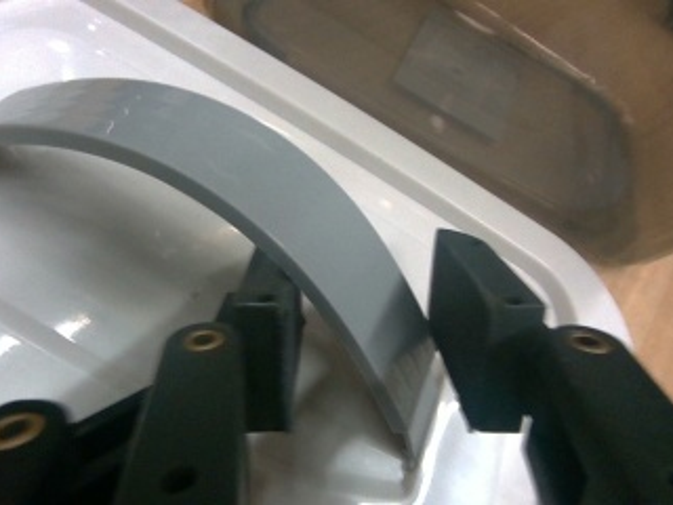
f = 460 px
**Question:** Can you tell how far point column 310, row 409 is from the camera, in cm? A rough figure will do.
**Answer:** 11 centimetres

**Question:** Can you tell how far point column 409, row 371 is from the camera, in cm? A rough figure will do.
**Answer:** 9 centimetres

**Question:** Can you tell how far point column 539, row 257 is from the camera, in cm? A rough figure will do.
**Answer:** 16 centimetres

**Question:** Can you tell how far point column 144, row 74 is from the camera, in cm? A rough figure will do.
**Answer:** 15 centimetres

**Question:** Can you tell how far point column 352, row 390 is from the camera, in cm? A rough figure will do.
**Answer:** 11 centimetres

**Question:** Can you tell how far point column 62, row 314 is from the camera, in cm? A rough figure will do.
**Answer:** 10 centimetres

